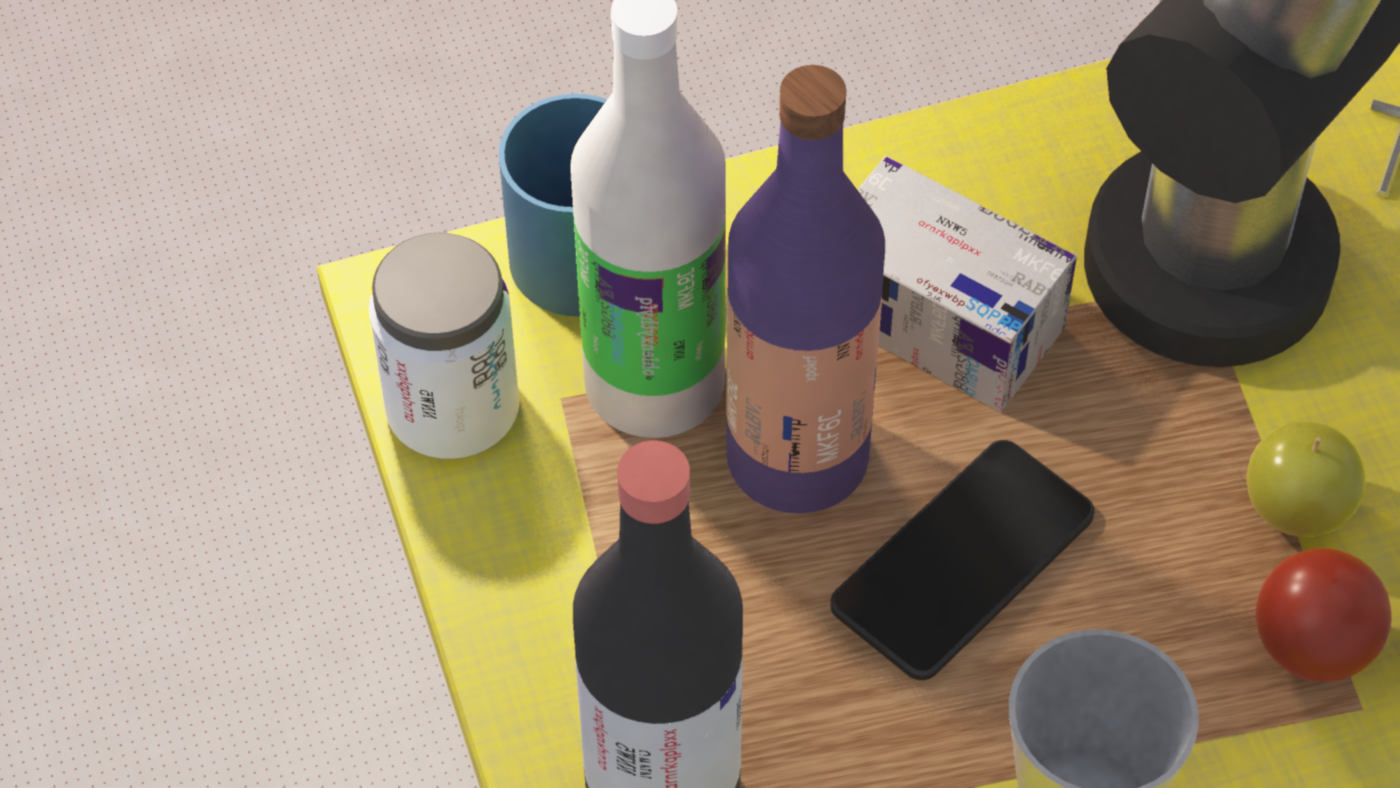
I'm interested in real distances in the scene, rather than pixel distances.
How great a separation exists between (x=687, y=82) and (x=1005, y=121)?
1049 mm

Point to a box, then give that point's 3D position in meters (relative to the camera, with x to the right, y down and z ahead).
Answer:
(965, 286), at (0.139, -0.056, 1.605)

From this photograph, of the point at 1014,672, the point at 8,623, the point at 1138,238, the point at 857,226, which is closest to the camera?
the point at 857,226

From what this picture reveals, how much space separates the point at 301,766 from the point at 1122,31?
1.02 metres

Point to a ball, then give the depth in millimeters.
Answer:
[1323, 615], 1500 millimeters

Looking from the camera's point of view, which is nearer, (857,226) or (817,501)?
(857,226)

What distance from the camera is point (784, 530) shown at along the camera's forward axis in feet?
5.25

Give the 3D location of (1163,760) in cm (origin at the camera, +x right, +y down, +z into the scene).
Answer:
(22.3, 17.6, 147.4)

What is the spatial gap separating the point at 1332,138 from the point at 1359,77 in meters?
0.22

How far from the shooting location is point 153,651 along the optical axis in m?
2.45

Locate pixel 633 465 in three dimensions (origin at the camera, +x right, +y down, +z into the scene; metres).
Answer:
(-0.027, 0.030, 1.266)

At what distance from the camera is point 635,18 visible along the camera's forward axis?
140.1cm

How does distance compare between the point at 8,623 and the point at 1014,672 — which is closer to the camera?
the point at 1014,672

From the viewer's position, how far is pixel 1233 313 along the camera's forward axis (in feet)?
5.36

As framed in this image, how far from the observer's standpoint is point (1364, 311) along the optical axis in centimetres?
167.7

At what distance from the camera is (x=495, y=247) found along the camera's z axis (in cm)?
170.4

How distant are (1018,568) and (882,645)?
0.08m

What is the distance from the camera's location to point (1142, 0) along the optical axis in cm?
283.0

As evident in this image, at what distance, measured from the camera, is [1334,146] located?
1741mm
